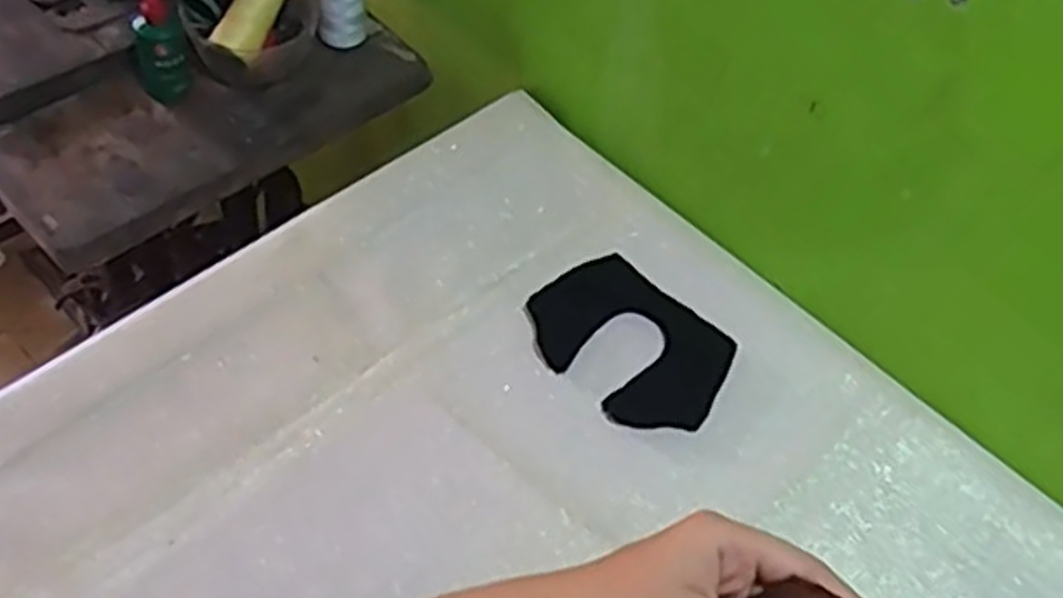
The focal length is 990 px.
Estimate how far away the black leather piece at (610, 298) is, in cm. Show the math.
Edges: (537, 291), (708, 417)
Real size ≈ 16.7 cm
Apparent size = √((708 - 537)² + (417 - 291)²) = 212 px
Depth = focal length · real size / apparent size = 990 · 16.7 / 212 = 78.0 cm
